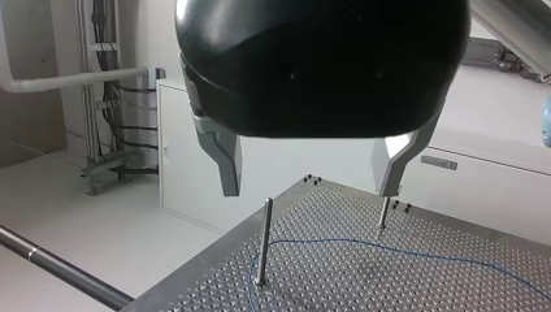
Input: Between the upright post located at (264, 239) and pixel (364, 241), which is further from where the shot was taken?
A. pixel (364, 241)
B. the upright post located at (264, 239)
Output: A
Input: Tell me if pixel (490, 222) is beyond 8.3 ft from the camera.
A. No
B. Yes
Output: A
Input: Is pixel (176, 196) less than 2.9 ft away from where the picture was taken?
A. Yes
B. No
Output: B
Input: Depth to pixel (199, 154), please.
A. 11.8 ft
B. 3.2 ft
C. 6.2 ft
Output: C
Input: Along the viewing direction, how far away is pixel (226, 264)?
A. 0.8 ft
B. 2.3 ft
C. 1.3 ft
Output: B
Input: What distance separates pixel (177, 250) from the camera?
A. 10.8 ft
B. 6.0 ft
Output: B
